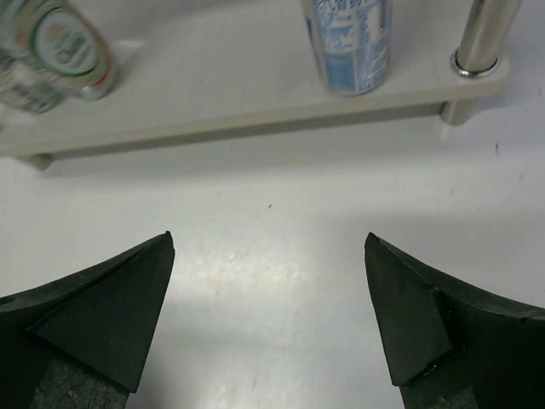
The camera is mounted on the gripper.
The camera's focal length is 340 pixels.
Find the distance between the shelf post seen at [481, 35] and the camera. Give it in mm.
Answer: about 199 millimeters
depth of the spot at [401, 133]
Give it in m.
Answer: about 0.296 meters
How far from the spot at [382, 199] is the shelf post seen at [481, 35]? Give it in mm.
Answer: about 132 millimeters
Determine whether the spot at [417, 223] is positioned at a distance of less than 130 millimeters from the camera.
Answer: no
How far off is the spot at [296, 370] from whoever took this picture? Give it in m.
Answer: about 0.256 meters
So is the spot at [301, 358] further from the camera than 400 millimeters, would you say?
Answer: no
